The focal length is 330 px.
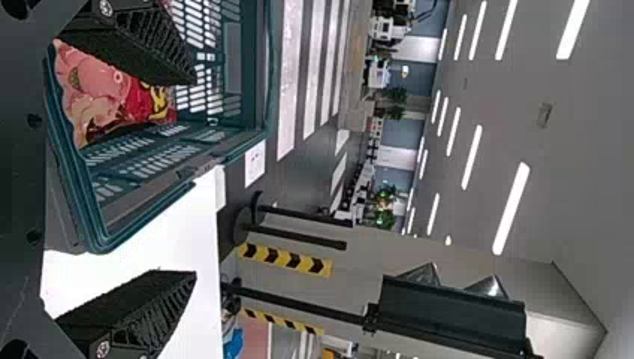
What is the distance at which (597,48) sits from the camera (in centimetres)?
279.2

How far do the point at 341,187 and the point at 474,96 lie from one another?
158.71 inches

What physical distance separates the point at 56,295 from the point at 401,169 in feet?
49.061

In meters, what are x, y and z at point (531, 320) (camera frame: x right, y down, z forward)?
(1.502, 1.002, 2.250)

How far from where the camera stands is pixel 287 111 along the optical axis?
3403 mm

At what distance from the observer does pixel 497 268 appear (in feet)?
8.962

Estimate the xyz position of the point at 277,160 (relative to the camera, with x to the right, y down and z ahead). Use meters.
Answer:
(-0.412, -0.179, 3.365)

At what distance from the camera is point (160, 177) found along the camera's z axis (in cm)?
28.3

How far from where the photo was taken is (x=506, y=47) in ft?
17.235

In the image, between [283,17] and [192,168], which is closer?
[192,168]

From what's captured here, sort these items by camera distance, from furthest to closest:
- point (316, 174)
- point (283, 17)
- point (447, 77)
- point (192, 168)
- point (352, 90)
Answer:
point (447, 77) > point (352, 90) > point (316, 174) > point (283, 17) > point (192, 168)

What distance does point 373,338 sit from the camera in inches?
103.50

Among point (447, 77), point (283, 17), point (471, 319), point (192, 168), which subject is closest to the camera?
point (192, 168)

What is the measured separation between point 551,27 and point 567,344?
11.284 feet

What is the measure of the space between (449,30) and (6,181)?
1393.9 cm

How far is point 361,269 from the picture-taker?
2.559 m

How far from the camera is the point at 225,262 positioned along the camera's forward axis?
99.18 inches

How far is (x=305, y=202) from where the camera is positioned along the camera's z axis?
505.7 cm

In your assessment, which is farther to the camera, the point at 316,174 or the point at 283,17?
the point at 316,174

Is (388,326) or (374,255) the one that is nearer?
(388,326)

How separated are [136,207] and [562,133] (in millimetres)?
3844

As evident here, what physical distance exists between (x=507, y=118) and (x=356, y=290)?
11.943 ft

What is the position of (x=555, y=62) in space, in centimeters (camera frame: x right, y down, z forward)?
(259.5, -126.5, 349.7)
